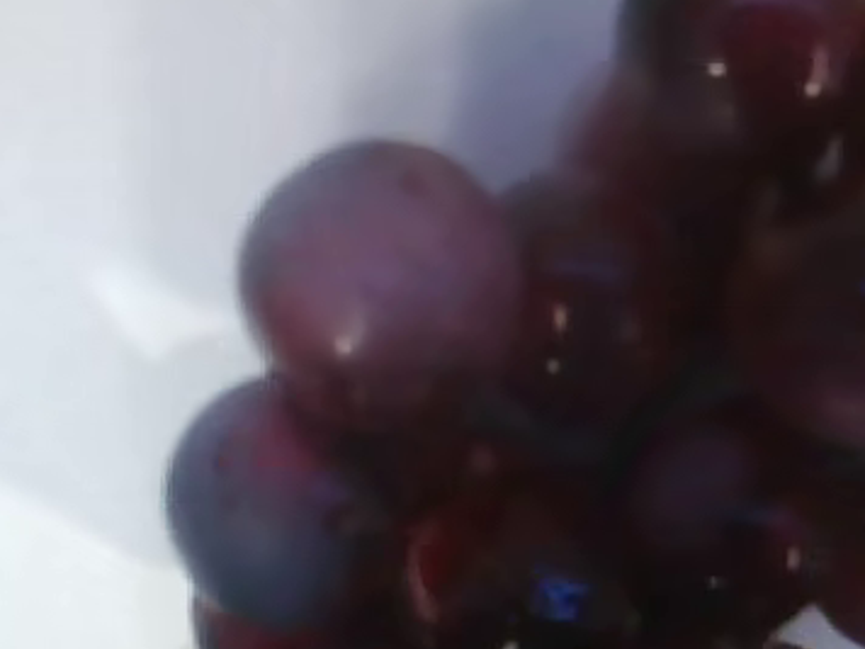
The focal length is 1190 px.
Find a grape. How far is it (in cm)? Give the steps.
Pixel: (375, 266)
Edge pixels: (321, 159), (447, 412)
Size in pixels = sqrt((447 - 321)^2 + (412 - 159)^2) = 283 px
Actual size ≈ 1.7 cm
Distance from the camera = focal length * actual size / size in pixels = 1190 * 1.7 / 283 = 7.1 cm
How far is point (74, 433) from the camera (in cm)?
12.9
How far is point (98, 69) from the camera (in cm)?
10.9
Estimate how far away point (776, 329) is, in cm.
7.7
